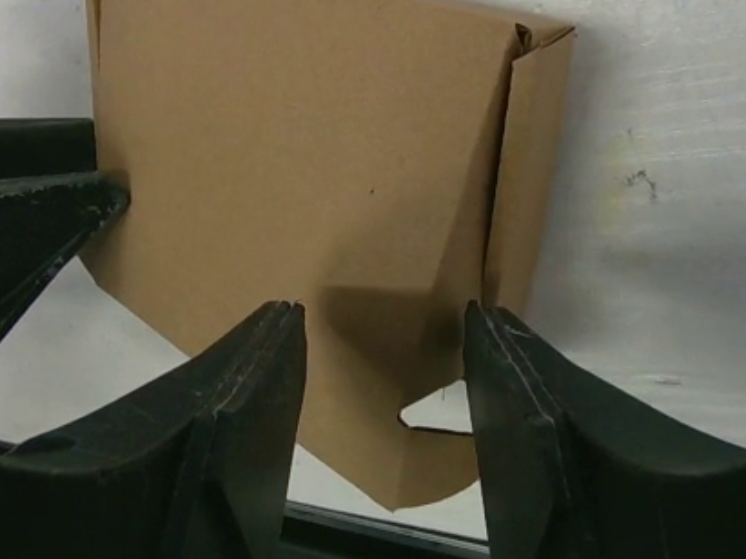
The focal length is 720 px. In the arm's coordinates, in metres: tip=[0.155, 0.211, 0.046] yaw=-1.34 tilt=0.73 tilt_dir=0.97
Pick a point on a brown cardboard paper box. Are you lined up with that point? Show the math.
Brown cardboard paper box: at (336, 146)
Where the gripper would land, going straight down: (378, 275)
Error right in the picture ~ -0.014 m
Error up in the picture ~ 0.025 m
Picture right, in the arm's axes = (cos(yaw), sin(yaw)) = (cos(-1.34), sin(-1.34)) = (0.229, -0.973)
Picture up, in the arm's axes = (-sin(yaw), cos(yaw)) = (0.973, 0.229)
Move = error right * picture right + error up * picture up = -0.014 * (0.229, -0.973) + 0.025 * (0.973, 0.229) = (0.021, 0.019) m
Goal = tip + move = (0.155, 0.211) + (0.021, 0.019) = (0.176, 0.230) m
Distance to move = sqrt(0.021**2 + 0.019**2) = 0.028 m
Lined up (within 0.02 m)? 0.028 >= 0.02, so no
